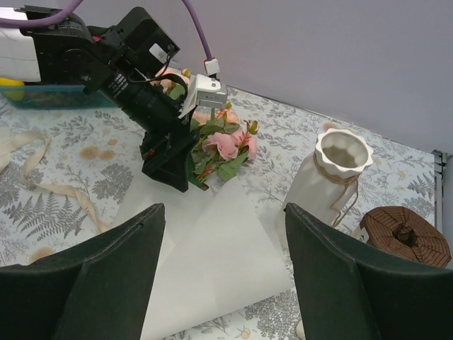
In image coordinates, must the pink rose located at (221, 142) move up or down to reach the paper located at (221, 265)?
down

is the brown lid left or right of the pink rose in this picture?
right

Is the brown lid positioned on the right or on the left of the paper located at (221, 265), as seen in the image?
right

In this image, would the brown lid be right or left of the vase?
right

Using the pink rose as the baseline, is the vase closer to the camera or farther from it?
closer

Image question: is the pink rose up or down from the brown lid?
up

When the paper located at (221, 265) is moved to the vase, is the motion up or down in the image?
up

